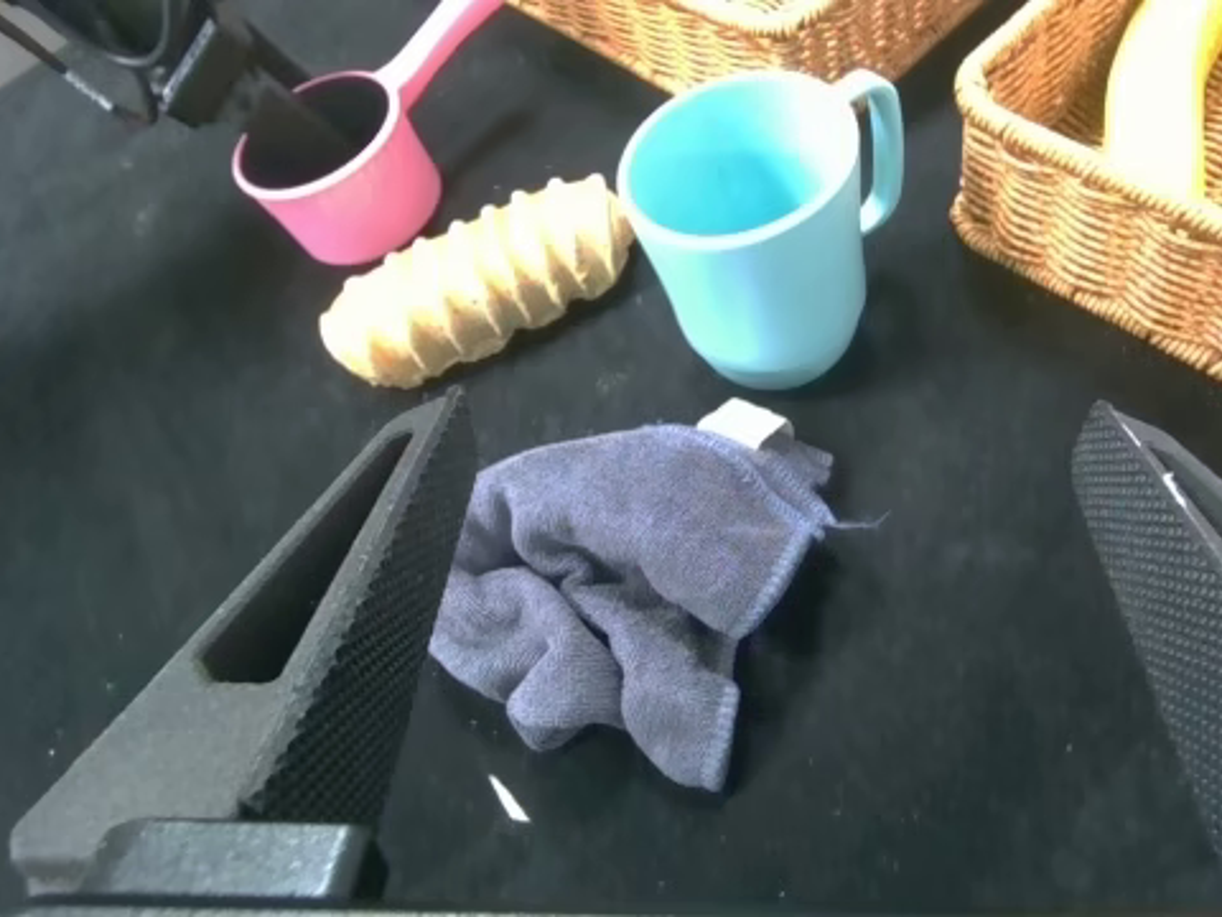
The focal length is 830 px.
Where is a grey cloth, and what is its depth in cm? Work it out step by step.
Pixel: (642, 531)
Endpoints: (590, 725), (675, 426)
Size in the image = sqrt((675 - 590)^2 + (725 - 426)^2) = 311 px
Physical size ≈ 9.8 cm
Distance from the camera = focal length * physical size / size in the image = 830 * 9.8 / 311 = 26.2 cm
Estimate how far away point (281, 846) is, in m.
0.065
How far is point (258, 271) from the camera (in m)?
0.446
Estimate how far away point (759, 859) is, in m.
0.250
